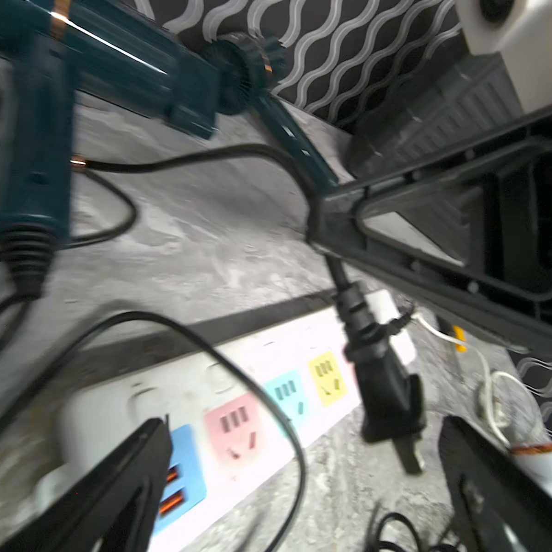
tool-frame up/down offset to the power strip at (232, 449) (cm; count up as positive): -7.7
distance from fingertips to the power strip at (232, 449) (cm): 9.9
